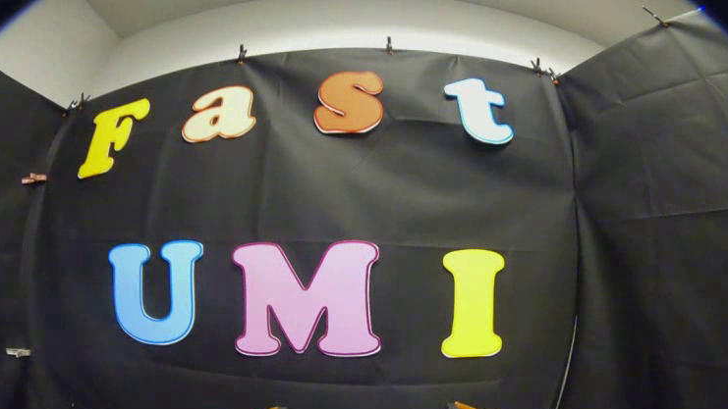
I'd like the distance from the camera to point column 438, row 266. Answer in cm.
roughly 73.1 centimeters
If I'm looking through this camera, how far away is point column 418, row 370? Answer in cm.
roughly 63.7 centimeters
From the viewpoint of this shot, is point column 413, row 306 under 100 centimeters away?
yes
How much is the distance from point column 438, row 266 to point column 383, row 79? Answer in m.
roughly 0.648 meters
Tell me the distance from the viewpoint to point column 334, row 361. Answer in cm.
roughly 64.4 centimeters
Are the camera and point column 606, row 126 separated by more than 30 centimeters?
yes
